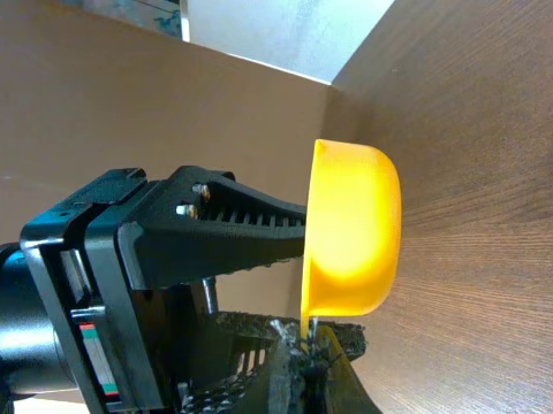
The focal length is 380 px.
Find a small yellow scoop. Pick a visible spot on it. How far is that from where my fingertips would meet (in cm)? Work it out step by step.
Where the fingertips would meet: at (311, 343), depth ≈ 9.5 cm
Small yellow scoop: at (351, 230), depth ≈ 9.1 cm
Ahead = object depth − fingertip depth = 9.1 − 9.5 = -0.4 cm
Right of the fingertips ≈ 1.0 cm
Down from the fingertips ≈ -2.9 cm
Distance = √(ahead² + right² + down²) = √((-0.4)² + 1.0² + (-2.9)²) = 3.1 cm
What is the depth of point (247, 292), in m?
0.84
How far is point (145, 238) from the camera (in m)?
0.10
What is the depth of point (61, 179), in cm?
76.9
